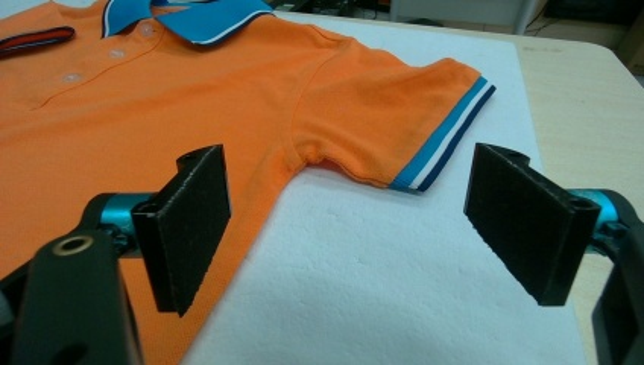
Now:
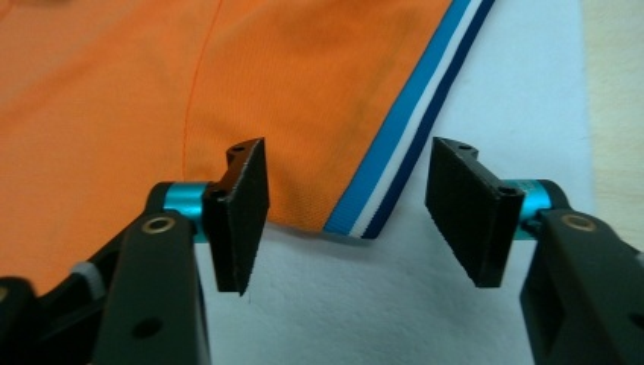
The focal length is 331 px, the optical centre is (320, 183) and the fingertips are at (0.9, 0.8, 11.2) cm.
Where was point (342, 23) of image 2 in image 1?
[397, 95]
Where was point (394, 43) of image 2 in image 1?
[429, 108]
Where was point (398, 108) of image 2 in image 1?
[436, 135]
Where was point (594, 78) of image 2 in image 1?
[542, 146]
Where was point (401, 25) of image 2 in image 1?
[433, 101]
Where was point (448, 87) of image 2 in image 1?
[462, 134]
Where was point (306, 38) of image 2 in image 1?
[374, 99]
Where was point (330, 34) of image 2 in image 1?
[390, 99]
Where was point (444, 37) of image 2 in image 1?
[459, 110]
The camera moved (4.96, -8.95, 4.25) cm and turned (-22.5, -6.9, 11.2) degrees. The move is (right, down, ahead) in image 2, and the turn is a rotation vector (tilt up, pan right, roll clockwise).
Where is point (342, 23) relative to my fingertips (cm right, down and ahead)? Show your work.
Match in image 1: (397, 95)
Lens distortion: small
Corrected for the turn = (397, 95) rotated by (22.5, 6.9, -11.2) degrees = (425, -100)
Shift in y = -100 - 23 = -123 px
Pixels from centre = -100 - 183 = -283 px
Depth = (focal length * move down - pixels from centre * move ahead) / shift = (331 * (-8.95) - (-283) * 4.25) / (-123) = (-2962.45 - (-1202.75)) / (-123) = -1759.7 / (-123) = 14.3 cm
Right of the camera = (x - centre x) * depth / focal length = (342 - 320) * 14.3 / 331 = 1.0 cm
Down from the camera = (y - centre y) * depth / focal length = (23 - 183) * 14.3 / 331 = -6.9 cm
From the fingertips = (right, down, depth) - fingertips = (1.0, -6.9, 14.3) - (0.9, 0.8, 11.2) = (0.1, -7.7, 3.1) cm
Is that point where the fingertips would close? no
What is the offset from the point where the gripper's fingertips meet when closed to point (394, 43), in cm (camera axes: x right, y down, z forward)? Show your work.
Match in image 1: (429, 108)
Lens distortion: small
Corrected for the turn = (429, 108) rotated by (22.5, 6.9, -11.2) degrees = (469, -92)
Shift in y = -92 - 43 = -135 px
Pixels from centre = -92 - 183 = -275 px
Depth = (focal length * move down - pixels from centre * move ahead) / shift = (331 * (-8.95) - (-275) * 4.25) / (-135) = (-2962.45 - (-1168.75)) / (-135) = -1793.7 / (-135) = 13.3 cm
Right of the camera = (x - centre x) * depth / focal length = (394 - 320) * 13.3 / 331 = 3.0 cm
Down from the camera = (y - centre y) * depth / focal length = (43 - 183) * 13.3 / 331 = -5.6 cm
From the fingertips = (right, down, depth) - fingertips = (3.0, -5.6, 13.3) - (0.9, 0.8, 11.2) = (2.1, -6.4, 2.1) cm
Is that point where the fingertips would close? no
